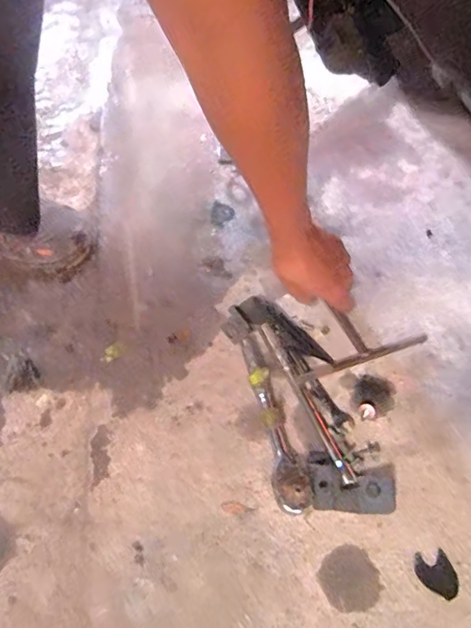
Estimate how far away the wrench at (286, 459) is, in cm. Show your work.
Edges: (253, 333), (299, 515)
True size across the line of sight: about 19.8 cm
Size in the image = sqrt((299 - 253)^2 + (515 - 333)^2) = 188 px
Focal length: about 470 px
Distance = focal length * true size / size in the image = 470 * 19.8 / 188 = 49.5 cm
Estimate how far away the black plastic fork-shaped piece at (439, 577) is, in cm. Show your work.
Edges: (420, 552), (447, 600)
True size across the line of sight: about 5.1 cm
Size in the image = sqrt((447 - 420)^2 + (600 - 552)^2) = 55 px
Distance = focal length * true size / size in the image = 470 * 5.1 / 55 = 43.6 cm
